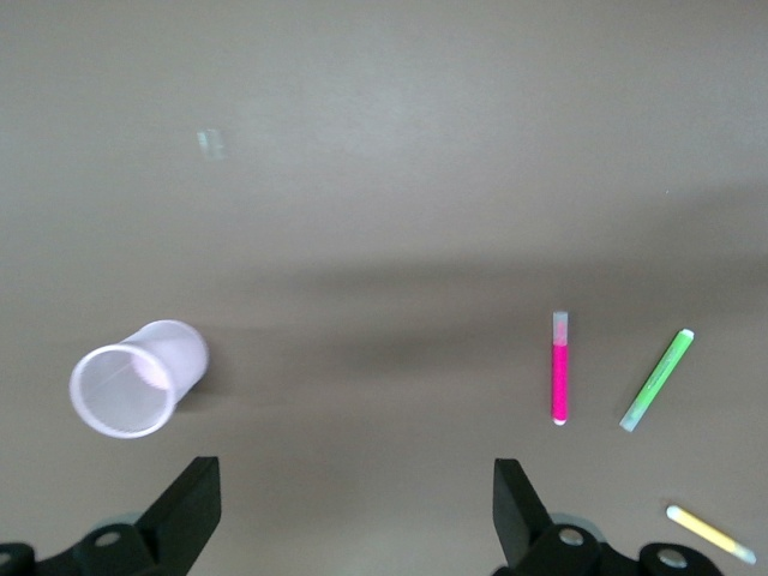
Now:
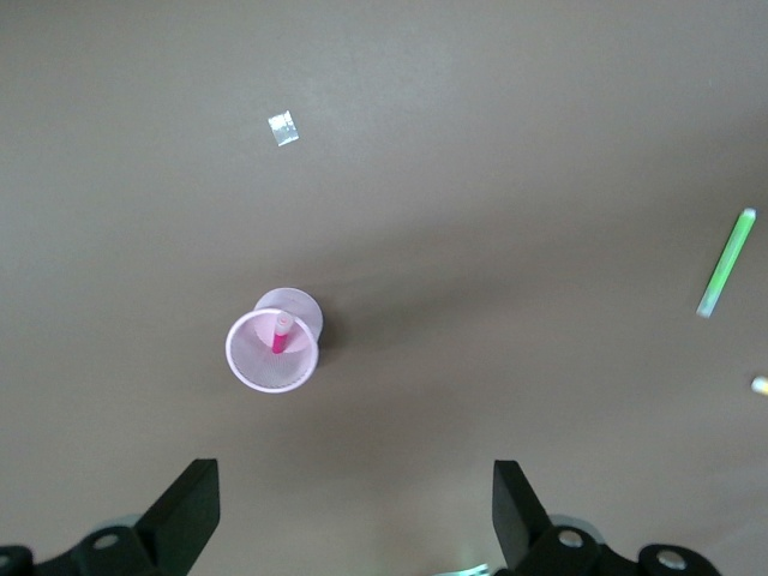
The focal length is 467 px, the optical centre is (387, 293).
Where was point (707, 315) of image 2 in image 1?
[630, 429]
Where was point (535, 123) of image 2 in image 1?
[481, 194]
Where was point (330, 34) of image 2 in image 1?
[281, 59]
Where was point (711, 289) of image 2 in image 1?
[637, 404]
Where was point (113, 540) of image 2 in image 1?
on the gripper
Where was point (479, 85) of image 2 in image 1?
[428, 144]
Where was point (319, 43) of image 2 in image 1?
[268, 66]
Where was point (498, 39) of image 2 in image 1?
[456, 101]
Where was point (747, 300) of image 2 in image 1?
[673, 422]
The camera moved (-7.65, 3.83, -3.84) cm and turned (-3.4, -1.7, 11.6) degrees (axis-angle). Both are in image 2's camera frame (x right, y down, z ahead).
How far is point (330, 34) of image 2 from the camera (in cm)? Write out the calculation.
Match in image 1: (281, 59)
Lens distortion: small
With the camera's turn undone = (281, 59) rotated by (3.4, 1.7, -11.6) degrees = (244, 51)
Parallax in x = 244 - 330 = -86 px
Pixels from centre = 244 - 387 = -143 px
Depth = (focal length * move right - pixels from centre * move ahead) / parallax = (467 * (-7.65) - (-143) * (-3.84)) / (-86) = (-3572.55 - 549.12) / (-86) = -4121.67 / (-86) = 47.9 cm
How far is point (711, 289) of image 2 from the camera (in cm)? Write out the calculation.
Match in image 1: (637, 404)
Lens distortion: small
With the camera's turn undone = (637, 404) rotated by (3.4, 1.7, -11.6) degrees = (667, 323)
Parallax in x = 667 - 711 = -44 px
Pixels from centre = 667 - 387 = 280 px
Depth = (focal length * move right - pixels from centre * move ahead) / parallax = (467 * (-7.65) - 280 * (-3.84)) / (-44) = (-3572.55 - (-1075.2)) / (-44) = -2497.35 / (-44) = 56.8 cm
